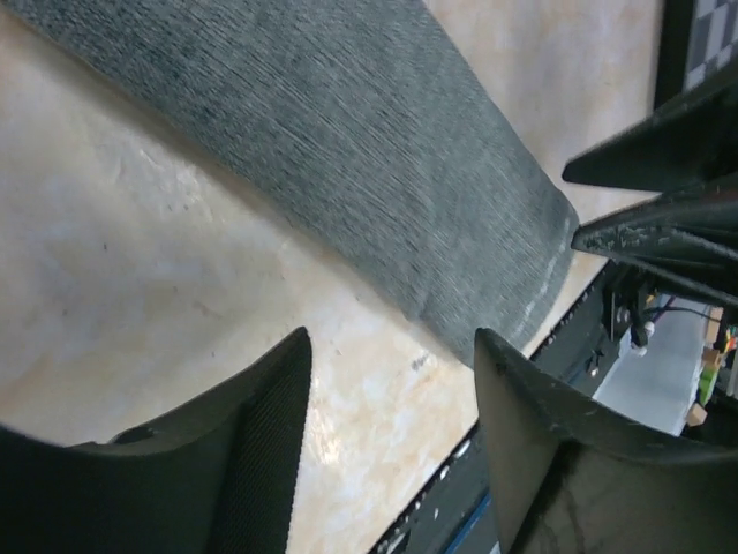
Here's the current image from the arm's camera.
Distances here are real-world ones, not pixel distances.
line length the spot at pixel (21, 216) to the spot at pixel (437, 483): 24.0 cm.
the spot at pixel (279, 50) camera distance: 13.3 cm.
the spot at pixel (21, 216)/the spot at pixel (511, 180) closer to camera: The spot at pixel (21, 216).
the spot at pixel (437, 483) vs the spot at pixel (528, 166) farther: The spot at pixel (437, 483).
